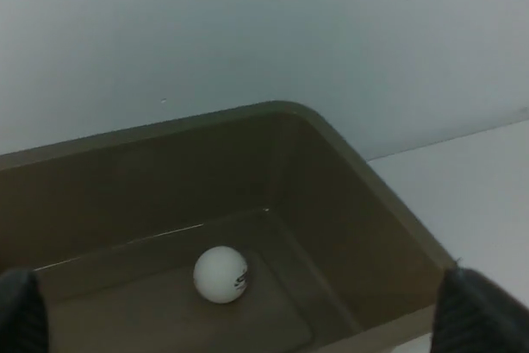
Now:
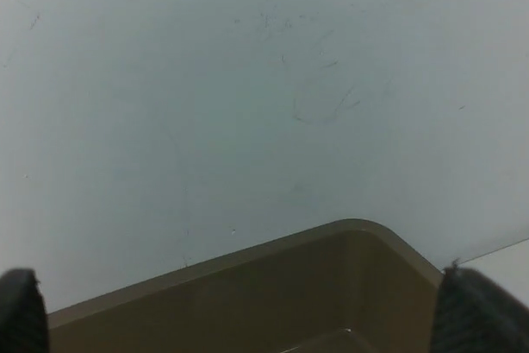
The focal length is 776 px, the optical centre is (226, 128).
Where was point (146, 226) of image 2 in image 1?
[73, 84]
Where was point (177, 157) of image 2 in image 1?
[111, 15]
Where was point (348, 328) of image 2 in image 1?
[266, 207]
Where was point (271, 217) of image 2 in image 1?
[203, 90]
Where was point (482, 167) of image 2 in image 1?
[418, 63]
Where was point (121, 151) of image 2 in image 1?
[53, 1]
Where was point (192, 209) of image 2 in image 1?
[123, 72]
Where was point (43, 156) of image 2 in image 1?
out of view
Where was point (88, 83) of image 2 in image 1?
out of view
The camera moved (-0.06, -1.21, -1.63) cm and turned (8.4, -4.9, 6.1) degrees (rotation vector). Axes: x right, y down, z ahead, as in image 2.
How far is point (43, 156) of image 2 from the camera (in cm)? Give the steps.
Same point in image 1: out of view, so can't triangulate
Estimated depth ≈ 48.4 cm
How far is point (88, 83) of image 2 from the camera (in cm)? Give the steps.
Same point in image 1: out of view, so can't triangulate
Estimated depth ≈ 47.5 cm
